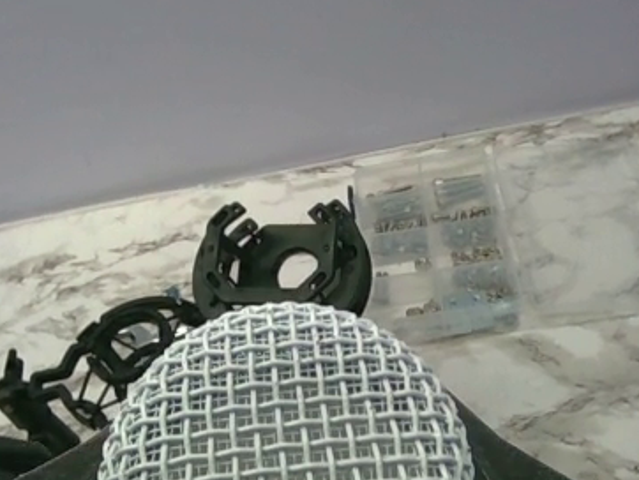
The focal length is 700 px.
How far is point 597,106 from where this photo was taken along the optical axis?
754 mm

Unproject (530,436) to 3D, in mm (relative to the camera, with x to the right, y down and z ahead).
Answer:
(162, 151, 517)

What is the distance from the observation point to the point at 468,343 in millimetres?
588

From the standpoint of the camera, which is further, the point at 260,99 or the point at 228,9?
the point at 260,99

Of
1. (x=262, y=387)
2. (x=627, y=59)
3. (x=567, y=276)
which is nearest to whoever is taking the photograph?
(x=262, y=387)

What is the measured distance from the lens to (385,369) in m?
0.089

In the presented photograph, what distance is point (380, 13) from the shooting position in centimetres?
67.8

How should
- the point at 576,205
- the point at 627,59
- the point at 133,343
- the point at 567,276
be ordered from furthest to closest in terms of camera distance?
the point at 627,59, the point at 576,205, the point at 567,276, the point at 133,343

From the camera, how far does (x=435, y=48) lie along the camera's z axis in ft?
2.323

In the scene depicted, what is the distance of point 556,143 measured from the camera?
0.729 m

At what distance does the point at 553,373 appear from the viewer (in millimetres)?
550

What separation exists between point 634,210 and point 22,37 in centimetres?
60.2

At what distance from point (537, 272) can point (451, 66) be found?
0.778 feet

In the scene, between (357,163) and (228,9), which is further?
(357,163)

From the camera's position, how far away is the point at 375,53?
2.326 feet

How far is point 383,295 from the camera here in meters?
0.639

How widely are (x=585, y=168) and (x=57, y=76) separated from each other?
536 millimetres

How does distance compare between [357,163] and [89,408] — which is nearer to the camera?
[89,408]

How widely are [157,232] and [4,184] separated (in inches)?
7.81

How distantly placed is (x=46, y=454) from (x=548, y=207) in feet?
1.782

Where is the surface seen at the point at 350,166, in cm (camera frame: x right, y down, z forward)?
(3.4, -8.0, 77.9)

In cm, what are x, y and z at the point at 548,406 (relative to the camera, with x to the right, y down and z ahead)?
(18.0, 13.1, 53.1)

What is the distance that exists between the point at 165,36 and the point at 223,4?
6.6 cm
